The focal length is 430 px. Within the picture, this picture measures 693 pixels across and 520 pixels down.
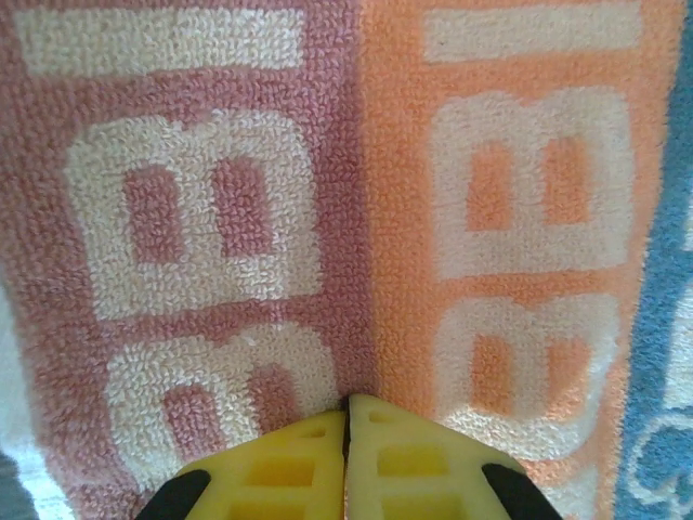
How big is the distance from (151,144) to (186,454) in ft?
0.212

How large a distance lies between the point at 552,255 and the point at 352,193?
0.049 meters

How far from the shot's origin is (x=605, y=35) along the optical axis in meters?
0.088

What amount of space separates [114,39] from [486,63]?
2.75 inches

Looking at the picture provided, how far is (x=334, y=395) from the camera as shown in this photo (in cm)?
9.4

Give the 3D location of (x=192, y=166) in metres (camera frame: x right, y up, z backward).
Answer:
(-0.028, 0.018, -0.080)

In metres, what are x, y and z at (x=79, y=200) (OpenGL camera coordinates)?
(-0.049, 0.011, -0.078)

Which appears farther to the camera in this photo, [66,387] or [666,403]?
[666,403]

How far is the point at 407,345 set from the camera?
95 millimetres

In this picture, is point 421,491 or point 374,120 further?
point 374,120

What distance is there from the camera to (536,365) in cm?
10.1

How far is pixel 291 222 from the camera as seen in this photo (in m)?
0.086

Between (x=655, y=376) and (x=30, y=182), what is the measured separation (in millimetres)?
147

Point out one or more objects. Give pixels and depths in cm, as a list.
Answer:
- striped towel (357, 218): 8.7 cm

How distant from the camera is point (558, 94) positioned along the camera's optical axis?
90 millimetres

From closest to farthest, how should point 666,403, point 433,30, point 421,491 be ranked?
1. point 421,491
2. point 433,30
3. point 666,403

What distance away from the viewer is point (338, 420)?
8.6 centimetres

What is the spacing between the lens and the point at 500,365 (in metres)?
0.100
